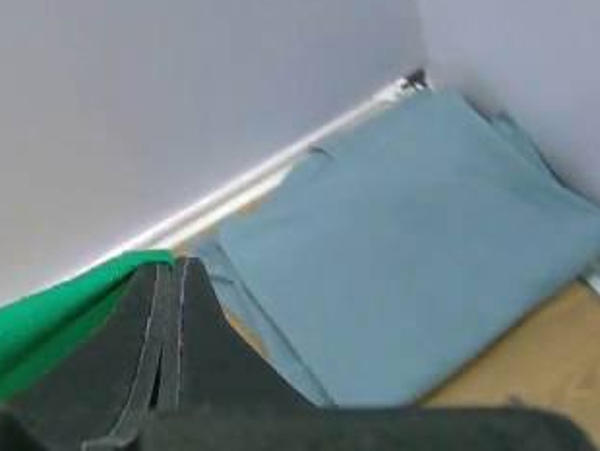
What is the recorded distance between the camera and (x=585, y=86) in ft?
1.841

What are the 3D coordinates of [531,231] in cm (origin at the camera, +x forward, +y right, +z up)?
(63.7, 18.3, -0.4)

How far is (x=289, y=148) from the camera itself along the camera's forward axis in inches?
30.36

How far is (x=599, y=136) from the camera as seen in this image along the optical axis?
1.917ft

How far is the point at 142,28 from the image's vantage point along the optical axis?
1.901 ft

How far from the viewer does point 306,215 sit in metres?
0.681

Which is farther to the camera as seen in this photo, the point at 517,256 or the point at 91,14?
the point at 517,256

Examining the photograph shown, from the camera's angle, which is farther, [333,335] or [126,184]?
[126,184]

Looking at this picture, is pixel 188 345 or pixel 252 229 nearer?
pixel 188 345

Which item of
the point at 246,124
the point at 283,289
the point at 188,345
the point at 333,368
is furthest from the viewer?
the point at 246,124

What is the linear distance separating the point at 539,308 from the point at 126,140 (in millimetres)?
368

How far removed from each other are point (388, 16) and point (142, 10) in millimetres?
250

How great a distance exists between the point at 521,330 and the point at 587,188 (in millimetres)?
126

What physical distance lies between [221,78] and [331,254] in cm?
18.0

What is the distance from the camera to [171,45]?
607 mm

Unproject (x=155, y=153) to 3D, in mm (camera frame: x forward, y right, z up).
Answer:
(686, -133, 66)

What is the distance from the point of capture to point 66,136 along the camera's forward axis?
617 millimetres

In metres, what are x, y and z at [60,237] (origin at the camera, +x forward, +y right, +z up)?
(0.699, -0.226, -0.011)

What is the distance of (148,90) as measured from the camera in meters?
0.626

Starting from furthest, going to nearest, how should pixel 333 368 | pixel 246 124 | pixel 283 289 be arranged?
pixel 246 124, pixel 283 289, pixel 333 368

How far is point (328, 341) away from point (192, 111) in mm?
233

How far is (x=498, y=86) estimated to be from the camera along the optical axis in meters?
0.674

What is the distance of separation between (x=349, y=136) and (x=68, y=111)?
280 millimetres
